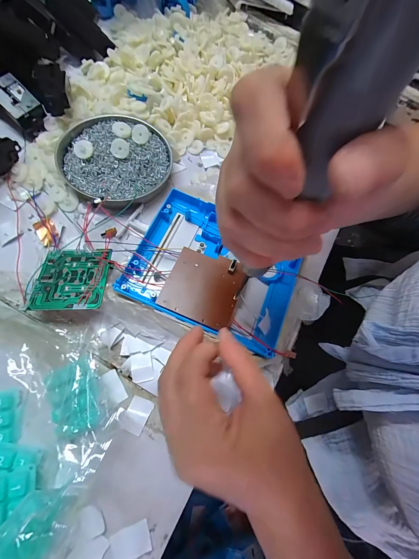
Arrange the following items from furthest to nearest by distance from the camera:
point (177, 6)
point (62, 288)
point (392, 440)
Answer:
point (177, 6) → point (62, 288) → point (392, 440)

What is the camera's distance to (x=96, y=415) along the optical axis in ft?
0.72

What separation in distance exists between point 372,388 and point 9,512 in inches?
11.26

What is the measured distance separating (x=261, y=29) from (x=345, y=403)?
0.64 meters

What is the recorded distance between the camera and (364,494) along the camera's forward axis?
270 millimetres

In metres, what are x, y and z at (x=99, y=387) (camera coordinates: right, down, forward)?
(-0.100, 0.098, 0.231)

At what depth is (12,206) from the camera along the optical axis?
0.975 feet

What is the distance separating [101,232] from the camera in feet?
0.99

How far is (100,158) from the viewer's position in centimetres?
33.3

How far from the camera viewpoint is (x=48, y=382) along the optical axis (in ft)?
0.74

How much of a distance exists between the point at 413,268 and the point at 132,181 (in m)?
0.33

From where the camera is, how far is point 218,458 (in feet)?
0.46

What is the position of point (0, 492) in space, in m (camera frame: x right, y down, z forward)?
(-0.146, 0.149, 0.178)

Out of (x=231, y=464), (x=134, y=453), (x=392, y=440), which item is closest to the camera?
(x=231, y=464)

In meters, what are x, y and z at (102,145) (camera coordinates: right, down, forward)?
(-0.140, -0.175, 0.335)

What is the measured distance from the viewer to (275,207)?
0.11 meters

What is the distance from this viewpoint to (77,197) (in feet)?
1.01

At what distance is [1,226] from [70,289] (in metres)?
0.12

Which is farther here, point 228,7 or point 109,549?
point 228,7

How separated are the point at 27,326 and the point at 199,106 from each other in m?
0.36

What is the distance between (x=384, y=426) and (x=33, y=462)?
10.87 inches

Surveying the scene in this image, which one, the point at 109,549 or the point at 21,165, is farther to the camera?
the point at 21,165

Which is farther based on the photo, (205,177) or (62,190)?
(205,177)
